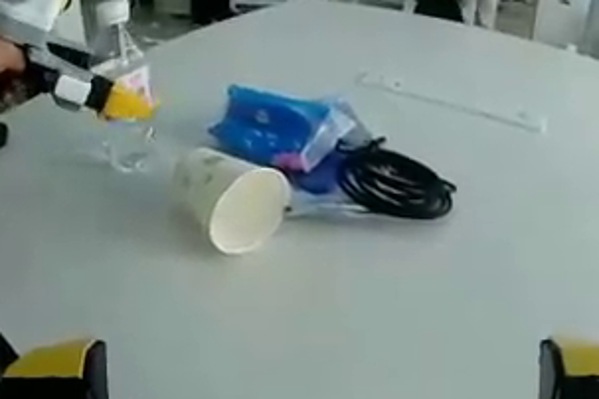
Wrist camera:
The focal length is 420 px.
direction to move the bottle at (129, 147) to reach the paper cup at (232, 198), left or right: right
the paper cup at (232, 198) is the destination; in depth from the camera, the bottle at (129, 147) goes closer
